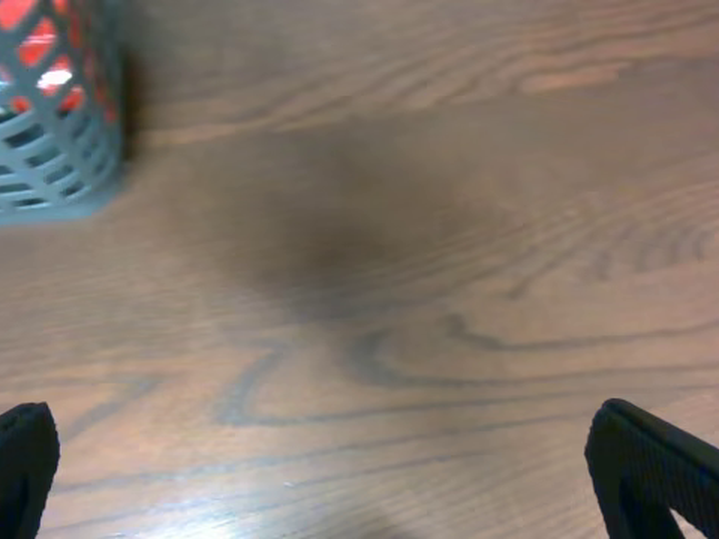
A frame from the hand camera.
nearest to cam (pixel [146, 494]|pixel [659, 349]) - pixel [146, 494]
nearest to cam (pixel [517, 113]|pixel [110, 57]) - pixel [110, 57]
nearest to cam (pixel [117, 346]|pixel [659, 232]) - pixel [117, 346]
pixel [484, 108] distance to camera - 43.3 cm
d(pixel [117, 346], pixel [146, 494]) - 10.0 cm
